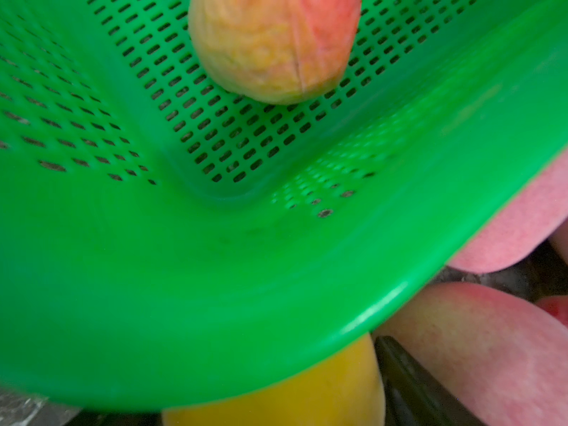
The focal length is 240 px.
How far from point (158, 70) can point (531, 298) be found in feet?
0.851

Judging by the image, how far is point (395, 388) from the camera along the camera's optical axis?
81mm

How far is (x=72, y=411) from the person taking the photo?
11.5cm

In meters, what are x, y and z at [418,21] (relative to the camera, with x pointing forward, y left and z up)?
(0.153, -0.085, 0.113)

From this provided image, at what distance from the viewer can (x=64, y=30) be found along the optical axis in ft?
0.356

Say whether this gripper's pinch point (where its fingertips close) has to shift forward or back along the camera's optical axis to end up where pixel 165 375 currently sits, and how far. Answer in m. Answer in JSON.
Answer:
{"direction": "back", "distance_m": 0.061}

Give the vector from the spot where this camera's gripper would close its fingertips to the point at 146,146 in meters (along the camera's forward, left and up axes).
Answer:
(0.021, 0.065, 0.081)

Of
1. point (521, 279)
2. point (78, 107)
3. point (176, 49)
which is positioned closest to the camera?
point (78, 107)

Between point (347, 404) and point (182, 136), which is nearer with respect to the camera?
point (347, 404)

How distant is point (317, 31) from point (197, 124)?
7.5 centimetres

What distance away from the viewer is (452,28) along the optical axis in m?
0.158

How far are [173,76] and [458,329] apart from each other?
0.170 metres

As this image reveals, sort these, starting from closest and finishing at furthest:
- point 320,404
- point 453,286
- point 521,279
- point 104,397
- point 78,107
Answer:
point 104,397, point 320,404, point 78,107, point 453,286, point 521,279

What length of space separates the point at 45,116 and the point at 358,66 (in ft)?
0.491

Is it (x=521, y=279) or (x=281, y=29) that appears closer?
(x=281, y=29)

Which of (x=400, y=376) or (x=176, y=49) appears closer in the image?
(x=400, y=376)

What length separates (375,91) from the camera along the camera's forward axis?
0.480ft

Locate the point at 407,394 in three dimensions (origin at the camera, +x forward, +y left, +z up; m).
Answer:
(0.075, -0.037, -0.052)

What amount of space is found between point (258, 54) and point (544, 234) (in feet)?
0.409

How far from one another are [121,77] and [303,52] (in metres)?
0.099

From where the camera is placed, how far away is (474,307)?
9.5 centimetres

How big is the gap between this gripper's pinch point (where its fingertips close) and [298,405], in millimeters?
33

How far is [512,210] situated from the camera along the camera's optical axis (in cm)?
8.6

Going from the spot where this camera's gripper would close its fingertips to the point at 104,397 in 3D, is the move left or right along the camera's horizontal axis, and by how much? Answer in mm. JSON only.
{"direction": "left", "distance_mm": 21}

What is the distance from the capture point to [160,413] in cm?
7.3

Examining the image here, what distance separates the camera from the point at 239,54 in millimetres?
91

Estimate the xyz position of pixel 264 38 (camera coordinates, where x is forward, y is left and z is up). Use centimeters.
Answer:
(8.6, 0.7, 5.9)
